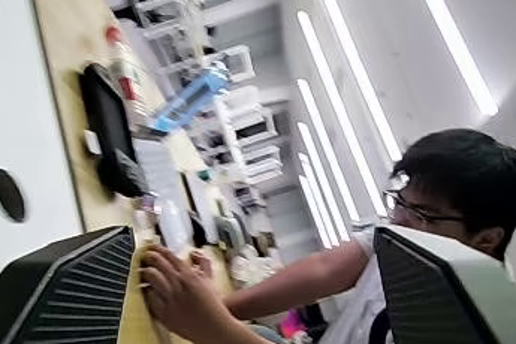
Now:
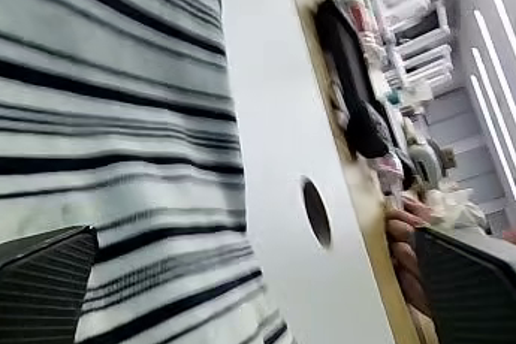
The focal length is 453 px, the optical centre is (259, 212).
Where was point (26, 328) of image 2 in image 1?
on the gripper
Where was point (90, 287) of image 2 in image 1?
out of view
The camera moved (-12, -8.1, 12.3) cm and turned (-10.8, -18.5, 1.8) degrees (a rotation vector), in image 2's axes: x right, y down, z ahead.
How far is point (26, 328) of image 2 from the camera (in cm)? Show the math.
Match in image 1: it moves with the camera, so can't triangulate
Estimated depth ≈ 7.6 cm
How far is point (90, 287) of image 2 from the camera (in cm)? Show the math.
Match in image 1: out of view, so can't triangulate
Estimated depth ≈ 11.0 cm
